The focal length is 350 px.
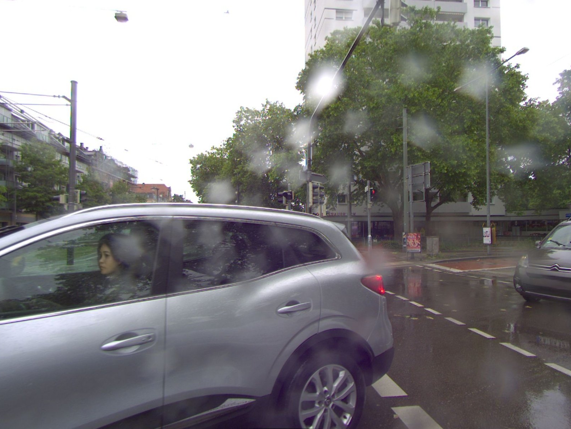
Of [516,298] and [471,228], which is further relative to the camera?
[471,228]

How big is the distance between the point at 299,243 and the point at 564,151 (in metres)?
55.1

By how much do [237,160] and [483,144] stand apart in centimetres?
3914

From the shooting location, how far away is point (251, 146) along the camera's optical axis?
54.2 metres

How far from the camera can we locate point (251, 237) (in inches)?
92.1

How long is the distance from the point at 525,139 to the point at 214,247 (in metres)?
39.6

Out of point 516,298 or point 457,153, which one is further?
point 457,153

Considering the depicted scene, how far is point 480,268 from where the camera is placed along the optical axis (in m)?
13.2

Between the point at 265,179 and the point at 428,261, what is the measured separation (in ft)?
137

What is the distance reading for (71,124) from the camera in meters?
15.5

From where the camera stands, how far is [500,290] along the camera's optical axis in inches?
269

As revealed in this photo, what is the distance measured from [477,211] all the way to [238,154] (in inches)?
1457

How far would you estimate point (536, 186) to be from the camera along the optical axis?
127 ft

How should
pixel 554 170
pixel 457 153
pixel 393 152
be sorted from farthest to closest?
pixel 554 170 → pixel 393 152 → pixel 457 153

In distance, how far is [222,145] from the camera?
6232cm

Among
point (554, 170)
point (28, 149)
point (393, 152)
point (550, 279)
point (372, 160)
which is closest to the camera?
point (550, 279)

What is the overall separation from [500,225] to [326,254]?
5726cm

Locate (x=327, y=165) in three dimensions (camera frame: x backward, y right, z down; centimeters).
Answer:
(-3030, 356, -406)

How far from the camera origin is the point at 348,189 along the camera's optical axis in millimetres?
41411

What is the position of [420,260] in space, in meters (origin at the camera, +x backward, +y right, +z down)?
(-15.67, 5.98, 1.95)

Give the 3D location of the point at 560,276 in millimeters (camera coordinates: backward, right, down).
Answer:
(-6277, 4865, 1049)

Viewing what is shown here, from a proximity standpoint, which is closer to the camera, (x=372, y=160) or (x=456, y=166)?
(x=456, y=166)

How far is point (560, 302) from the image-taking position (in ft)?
20.7
